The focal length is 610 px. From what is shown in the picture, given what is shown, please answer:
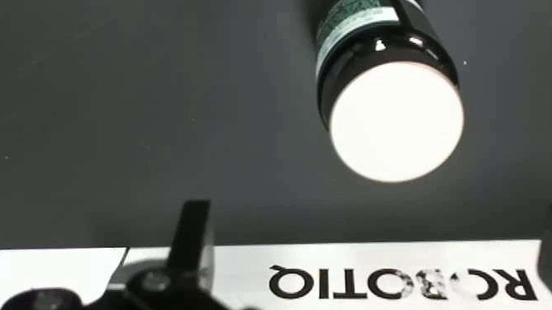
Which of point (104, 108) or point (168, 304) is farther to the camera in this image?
point (104, 108)

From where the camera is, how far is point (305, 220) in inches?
16.53

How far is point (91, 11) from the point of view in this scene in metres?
0.354

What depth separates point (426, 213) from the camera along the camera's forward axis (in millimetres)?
413

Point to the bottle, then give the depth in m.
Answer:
(391, 90), 0.245 m

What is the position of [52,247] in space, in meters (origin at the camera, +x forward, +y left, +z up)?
(0.442, 0.163, -0.067)

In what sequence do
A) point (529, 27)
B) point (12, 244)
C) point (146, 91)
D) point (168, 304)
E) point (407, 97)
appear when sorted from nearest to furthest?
1. point (168, 304)
2. point (407, 97)
3. point (529, 27)
4. point (146, 91)
5. point (12, 244)

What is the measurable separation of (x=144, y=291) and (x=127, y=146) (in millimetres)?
298

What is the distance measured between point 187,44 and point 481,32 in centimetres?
17.1

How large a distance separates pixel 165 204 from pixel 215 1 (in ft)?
0.484

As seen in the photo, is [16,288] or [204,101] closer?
[204,101]

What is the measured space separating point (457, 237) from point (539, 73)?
0.125m

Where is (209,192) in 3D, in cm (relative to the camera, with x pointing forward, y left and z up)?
(41.2, 4.5, -2.5)

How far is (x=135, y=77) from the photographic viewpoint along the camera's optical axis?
37.3 cm

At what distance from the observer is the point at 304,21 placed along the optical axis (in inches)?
13.85

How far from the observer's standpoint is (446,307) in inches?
14.47

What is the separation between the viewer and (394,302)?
37.4 cm

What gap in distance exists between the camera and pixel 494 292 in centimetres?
37.6
